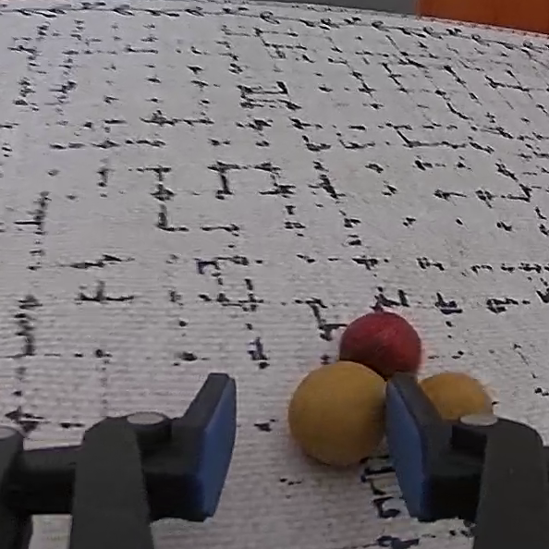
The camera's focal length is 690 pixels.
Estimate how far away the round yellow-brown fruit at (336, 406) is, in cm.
17.2
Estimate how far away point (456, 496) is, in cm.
10.0
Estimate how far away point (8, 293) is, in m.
0.193
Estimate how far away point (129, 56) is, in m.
0.349
